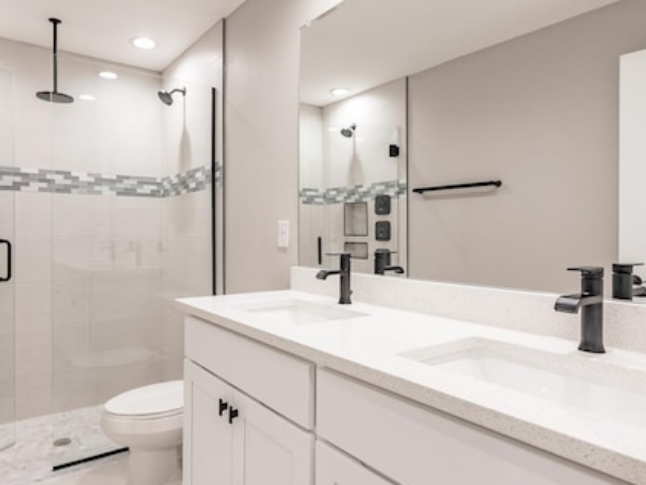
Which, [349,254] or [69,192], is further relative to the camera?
[69,192]

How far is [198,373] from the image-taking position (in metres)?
1.57

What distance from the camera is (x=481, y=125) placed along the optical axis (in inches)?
54.5

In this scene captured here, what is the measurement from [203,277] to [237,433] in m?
1.45

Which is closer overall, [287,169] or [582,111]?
[582,111]

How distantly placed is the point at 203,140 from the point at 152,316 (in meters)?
1.17

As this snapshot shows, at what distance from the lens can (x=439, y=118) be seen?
4.90ft

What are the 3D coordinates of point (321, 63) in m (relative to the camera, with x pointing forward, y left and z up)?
(1.90, 0.01, 0.75)

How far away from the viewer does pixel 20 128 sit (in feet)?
8.59

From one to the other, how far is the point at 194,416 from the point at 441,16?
161 centimetres

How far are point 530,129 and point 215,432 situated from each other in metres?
1.31

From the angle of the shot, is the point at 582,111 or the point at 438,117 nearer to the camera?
the point at 582,111

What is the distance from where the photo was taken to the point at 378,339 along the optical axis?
1.12 m

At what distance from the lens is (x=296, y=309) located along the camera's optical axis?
1806mm

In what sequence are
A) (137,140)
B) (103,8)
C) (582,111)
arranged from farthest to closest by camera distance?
(137,140) > (103,8) > (582,111)

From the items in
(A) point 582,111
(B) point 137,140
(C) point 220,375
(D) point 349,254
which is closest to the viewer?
(A) point 582,111

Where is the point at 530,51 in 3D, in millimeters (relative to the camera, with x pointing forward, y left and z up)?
(1273, -549, 514)

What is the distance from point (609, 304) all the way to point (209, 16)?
2.38 meters

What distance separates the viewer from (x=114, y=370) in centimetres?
270

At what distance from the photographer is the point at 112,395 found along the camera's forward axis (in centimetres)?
269

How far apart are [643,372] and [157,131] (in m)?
2.75

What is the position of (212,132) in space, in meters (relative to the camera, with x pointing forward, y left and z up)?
(2.65, 0.67, 0.66)

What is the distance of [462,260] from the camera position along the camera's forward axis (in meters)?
1.43
